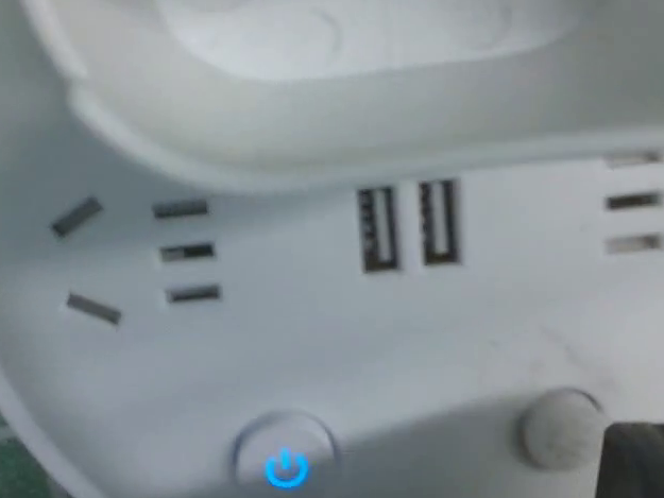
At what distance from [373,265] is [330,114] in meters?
0.030

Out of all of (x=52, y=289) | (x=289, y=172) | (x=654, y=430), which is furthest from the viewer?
(x=52, y=289)

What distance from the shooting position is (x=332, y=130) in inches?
4.17

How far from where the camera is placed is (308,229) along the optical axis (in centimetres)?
13.4

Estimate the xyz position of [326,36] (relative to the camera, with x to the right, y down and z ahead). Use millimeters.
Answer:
(-1, -28, 126)

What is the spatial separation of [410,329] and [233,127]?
0.159ft

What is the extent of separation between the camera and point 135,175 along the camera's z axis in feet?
0.423

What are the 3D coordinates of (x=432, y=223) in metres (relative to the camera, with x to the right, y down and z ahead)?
(0.014, -0.004, 0.135)

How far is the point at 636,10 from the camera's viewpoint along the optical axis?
0.399ft

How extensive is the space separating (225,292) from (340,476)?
3.5cm

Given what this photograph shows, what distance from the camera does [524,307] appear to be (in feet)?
0.461

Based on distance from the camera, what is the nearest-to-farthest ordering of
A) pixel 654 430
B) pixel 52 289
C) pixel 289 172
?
pixel 289 172 < pixel 654 430 < pixel 52 289

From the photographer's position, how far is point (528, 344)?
0.467ft

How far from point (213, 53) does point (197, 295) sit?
0.034 m

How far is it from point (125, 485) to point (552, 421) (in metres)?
0.065

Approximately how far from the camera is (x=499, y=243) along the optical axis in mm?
137

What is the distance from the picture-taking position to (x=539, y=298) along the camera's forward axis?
14.0 centimetres

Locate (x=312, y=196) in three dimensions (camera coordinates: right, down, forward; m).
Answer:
(-0.003, -0.007, 0.132)

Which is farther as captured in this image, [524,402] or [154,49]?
[524,402]

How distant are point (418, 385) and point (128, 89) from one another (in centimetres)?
7.4

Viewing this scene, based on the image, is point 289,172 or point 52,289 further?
point 52,289

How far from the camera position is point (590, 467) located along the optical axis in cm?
15.0

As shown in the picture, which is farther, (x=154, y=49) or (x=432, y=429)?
(x=432, y=429)
